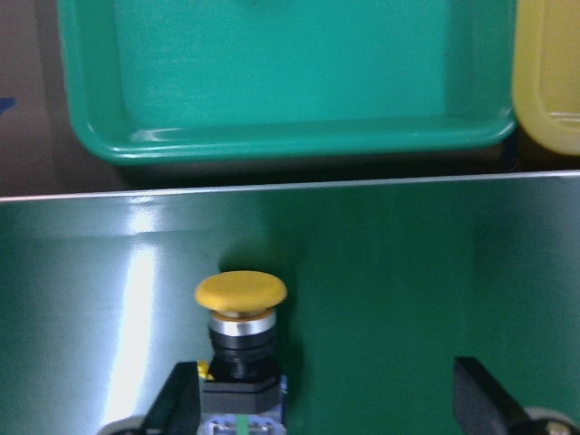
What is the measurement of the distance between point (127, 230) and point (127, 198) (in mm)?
15

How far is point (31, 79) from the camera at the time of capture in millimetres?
253

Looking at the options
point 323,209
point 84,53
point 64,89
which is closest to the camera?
point 323,209

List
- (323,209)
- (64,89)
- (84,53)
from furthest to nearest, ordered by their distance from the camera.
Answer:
1. (64,89)
2. (84,53)
3. (323,209)

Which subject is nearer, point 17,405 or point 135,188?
point 17,405

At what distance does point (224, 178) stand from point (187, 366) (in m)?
0.140

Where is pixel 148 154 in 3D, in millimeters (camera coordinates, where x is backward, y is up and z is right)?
(-233, 35, -79)

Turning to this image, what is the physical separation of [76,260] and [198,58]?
133 millimetres

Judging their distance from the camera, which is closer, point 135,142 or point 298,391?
point 298,391

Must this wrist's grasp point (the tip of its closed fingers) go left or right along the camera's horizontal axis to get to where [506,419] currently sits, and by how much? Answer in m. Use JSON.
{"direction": "right", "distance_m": 0.044}

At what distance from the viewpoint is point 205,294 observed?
17.1cm

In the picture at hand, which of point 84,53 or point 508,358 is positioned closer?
point 508,358

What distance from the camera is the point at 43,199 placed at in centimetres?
19.2

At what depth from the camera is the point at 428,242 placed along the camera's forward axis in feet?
0.629

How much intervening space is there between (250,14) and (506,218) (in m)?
0.178

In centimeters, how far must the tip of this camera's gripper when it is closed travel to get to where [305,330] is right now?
3.8

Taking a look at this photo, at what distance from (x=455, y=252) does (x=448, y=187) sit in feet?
0.099

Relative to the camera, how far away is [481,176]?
0.190 m

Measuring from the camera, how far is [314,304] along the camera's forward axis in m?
0.196

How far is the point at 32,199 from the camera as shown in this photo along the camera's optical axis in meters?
0.192

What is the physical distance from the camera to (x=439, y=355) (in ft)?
0.650

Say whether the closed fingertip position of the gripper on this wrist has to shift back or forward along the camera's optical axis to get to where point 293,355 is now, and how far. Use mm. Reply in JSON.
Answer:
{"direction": "forward", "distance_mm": 39}

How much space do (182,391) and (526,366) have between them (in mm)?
162

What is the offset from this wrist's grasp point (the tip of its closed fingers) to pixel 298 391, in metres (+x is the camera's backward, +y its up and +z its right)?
(-0.041, -0.026, -0.009)

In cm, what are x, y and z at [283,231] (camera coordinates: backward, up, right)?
(-19.2, -0.6, -0.4)

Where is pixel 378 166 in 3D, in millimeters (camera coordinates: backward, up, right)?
(-256, 31, 52)

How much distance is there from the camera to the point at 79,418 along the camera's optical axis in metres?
0.205
